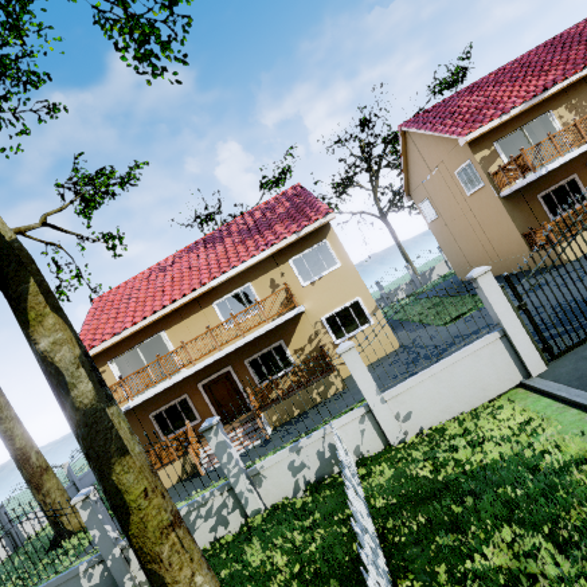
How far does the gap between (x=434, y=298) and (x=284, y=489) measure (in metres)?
21.4

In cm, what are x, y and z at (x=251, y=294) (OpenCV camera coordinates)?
(-191, 8, 1964)

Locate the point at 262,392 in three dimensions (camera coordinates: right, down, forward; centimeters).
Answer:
(-141, 454, 1946)

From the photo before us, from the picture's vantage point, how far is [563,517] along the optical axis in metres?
4.88

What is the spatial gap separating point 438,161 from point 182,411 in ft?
59.8

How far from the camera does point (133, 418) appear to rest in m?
19.6

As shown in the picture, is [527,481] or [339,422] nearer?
[527,481]

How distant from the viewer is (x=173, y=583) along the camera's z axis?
18.5 ft

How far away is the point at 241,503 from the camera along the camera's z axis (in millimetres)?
9259

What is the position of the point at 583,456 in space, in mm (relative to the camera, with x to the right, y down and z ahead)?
(4013, 2256, 5918)

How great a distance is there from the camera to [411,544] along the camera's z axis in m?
5.60

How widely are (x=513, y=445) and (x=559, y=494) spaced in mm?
1771

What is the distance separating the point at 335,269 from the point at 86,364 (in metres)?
14.3

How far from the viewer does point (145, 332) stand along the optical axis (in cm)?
1971

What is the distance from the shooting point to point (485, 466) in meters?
6.45

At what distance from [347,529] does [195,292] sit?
13857 mm

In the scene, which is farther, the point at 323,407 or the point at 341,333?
the point at 341,333

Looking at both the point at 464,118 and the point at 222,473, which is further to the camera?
the point at 464,118

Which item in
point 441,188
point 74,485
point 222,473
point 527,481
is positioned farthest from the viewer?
point 74,485

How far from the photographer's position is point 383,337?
19.4 m

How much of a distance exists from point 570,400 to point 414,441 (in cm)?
295

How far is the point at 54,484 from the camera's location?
18039 mm

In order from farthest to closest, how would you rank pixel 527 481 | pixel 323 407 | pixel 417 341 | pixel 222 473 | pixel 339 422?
pixel 417 341 > pixel 323 407 > pixel 222 473 > pixel 339 422 > pixel 527 481
